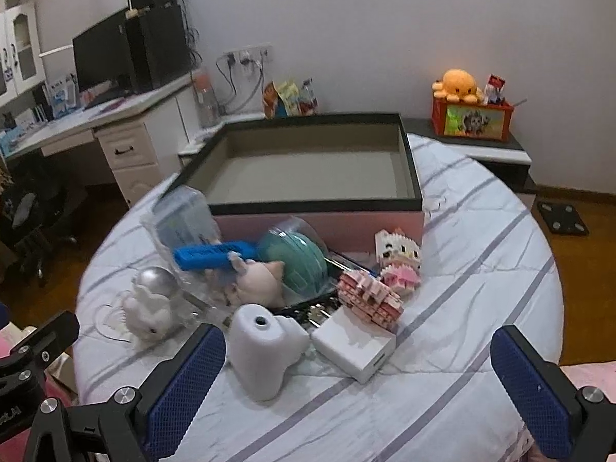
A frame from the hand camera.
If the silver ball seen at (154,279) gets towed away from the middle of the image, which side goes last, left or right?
right
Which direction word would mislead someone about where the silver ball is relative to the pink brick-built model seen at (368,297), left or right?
right
